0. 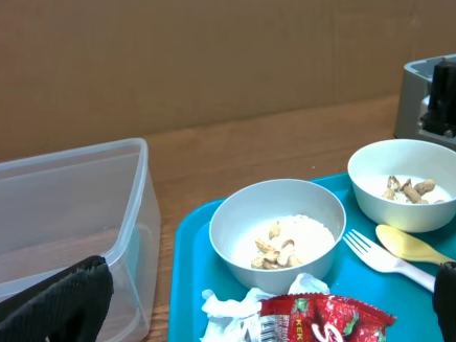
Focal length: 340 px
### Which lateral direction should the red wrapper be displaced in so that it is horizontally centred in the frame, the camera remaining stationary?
left

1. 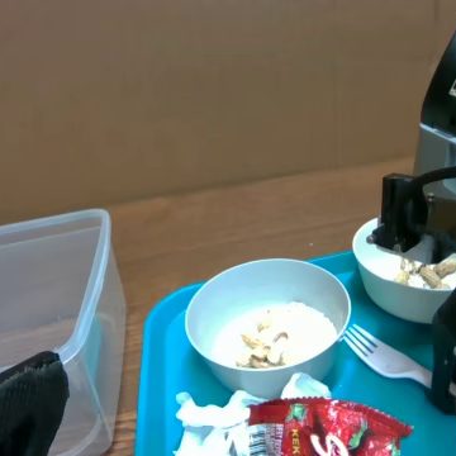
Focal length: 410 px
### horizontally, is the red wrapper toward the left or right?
right

